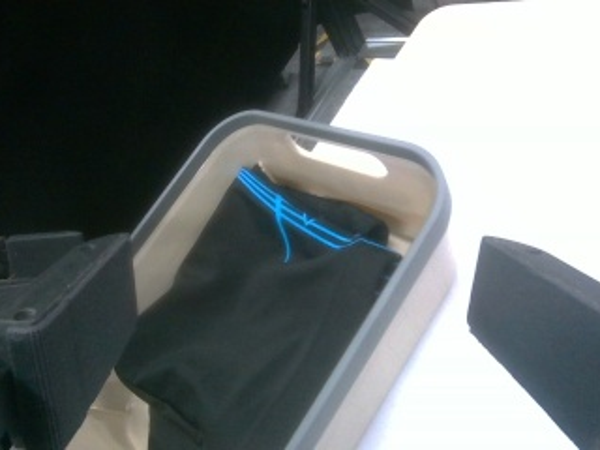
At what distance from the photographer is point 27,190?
84.4 cm

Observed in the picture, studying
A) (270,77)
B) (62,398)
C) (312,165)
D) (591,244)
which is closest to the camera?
(62,398)

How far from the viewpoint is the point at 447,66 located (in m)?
0.359

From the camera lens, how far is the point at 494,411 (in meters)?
0.221

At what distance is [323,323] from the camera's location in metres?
0.242

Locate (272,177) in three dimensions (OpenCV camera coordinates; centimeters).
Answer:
(-2.4, -4.1, 34.6)

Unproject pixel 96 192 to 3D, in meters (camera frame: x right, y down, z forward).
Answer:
(-0.511, -0.083, 0.976)

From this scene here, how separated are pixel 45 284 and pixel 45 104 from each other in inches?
37.37

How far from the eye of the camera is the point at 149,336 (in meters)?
0.290

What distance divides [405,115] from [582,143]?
12.5cm

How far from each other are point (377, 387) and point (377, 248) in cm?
7.6

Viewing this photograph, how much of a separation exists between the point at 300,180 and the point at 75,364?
274 mm

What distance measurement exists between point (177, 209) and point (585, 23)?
1.161 ft

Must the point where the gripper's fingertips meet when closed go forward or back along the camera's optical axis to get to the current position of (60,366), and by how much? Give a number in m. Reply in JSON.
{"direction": "back", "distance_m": 0.050}

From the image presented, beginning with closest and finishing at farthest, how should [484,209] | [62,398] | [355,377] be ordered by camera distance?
1. [62,398]
2. [355,377]
3. [484,209]

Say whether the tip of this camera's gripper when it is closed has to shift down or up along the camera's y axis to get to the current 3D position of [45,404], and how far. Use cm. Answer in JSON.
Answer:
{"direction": "down", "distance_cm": 1.9}

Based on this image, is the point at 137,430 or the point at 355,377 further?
the point at 137,430

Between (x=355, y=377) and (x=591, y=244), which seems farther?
(x=591, y=244)

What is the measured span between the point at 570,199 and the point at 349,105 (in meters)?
0.199

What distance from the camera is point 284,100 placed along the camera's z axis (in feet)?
4.794

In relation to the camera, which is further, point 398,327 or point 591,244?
point 591,244

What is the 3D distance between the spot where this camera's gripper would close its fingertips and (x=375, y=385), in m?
0.141

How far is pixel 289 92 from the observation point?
1473 mm

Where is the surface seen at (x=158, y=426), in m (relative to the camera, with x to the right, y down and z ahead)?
(-0.092, 0.131, 0.255)

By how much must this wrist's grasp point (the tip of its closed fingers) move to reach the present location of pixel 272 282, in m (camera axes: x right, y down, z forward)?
(-0.018, 0.031, 0.171)

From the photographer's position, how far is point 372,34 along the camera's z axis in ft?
4.889

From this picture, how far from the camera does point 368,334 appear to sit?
0.179 metres
